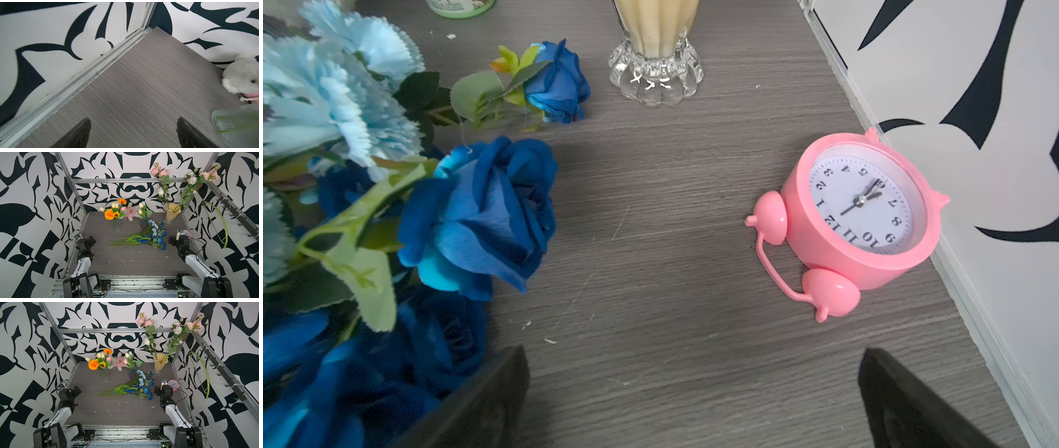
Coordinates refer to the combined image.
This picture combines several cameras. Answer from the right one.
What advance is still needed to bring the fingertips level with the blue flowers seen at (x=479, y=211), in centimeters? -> 6.1 cm along the approach axis.
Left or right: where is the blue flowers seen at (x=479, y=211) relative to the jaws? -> Going by the photo, left.
